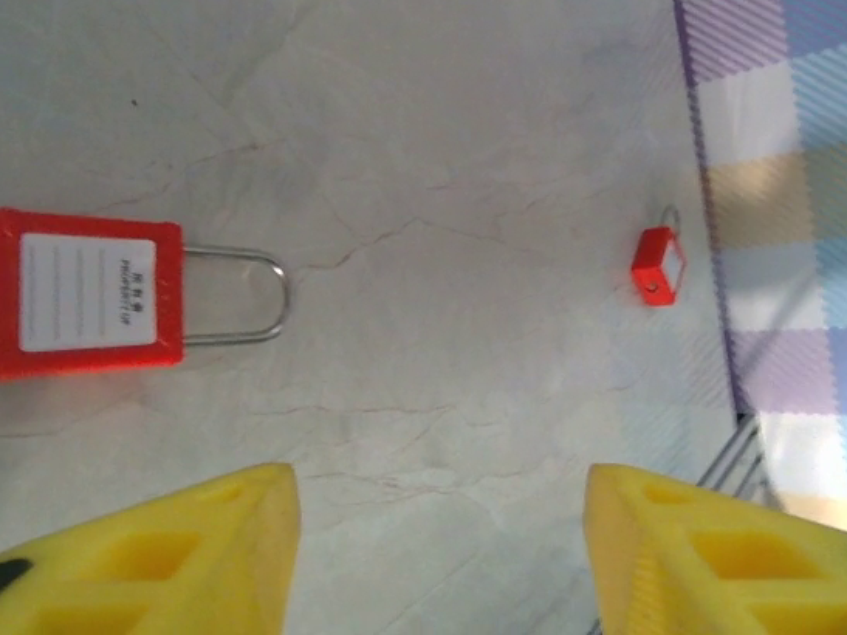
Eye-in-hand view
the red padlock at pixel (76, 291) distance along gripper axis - 6 cm
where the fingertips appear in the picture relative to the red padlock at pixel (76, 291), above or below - below
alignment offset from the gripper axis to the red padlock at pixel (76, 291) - left by 9 cm, then up by 0 cm
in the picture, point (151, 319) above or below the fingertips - above
